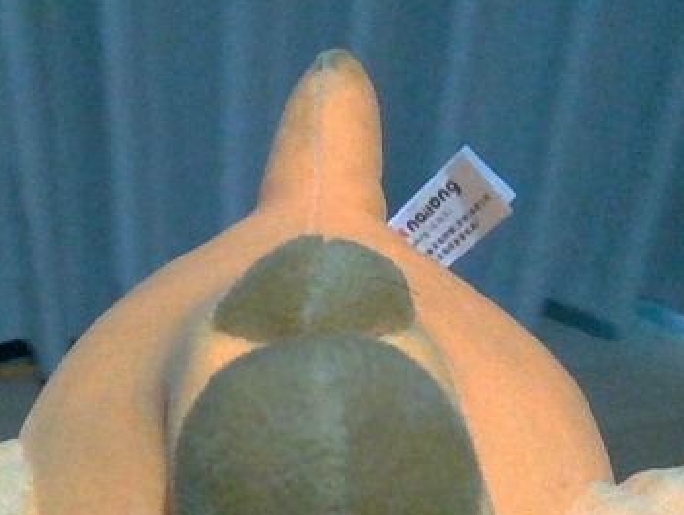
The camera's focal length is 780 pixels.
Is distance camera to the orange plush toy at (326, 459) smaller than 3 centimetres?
No
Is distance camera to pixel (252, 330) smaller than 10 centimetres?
Yes
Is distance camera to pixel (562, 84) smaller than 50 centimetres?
No
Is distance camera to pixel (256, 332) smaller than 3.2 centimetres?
No
